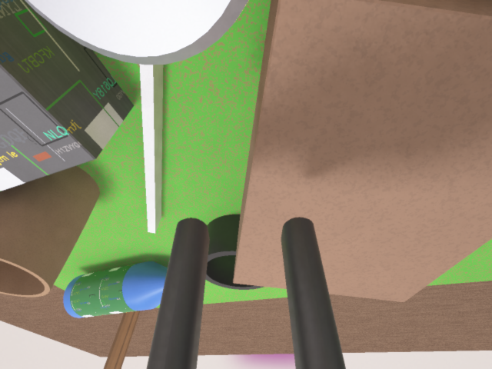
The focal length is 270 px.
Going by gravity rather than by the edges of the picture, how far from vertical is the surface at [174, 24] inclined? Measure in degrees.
90 deg.
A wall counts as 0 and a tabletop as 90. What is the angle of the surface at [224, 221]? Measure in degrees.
0 deg.
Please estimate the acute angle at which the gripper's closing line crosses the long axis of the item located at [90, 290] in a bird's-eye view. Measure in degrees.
25 deg.
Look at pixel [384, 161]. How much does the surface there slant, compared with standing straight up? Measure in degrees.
90 deg.
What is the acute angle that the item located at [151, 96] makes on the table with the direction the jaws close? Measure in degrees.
77 deg.
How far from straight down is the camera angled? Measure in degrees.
46 deg.
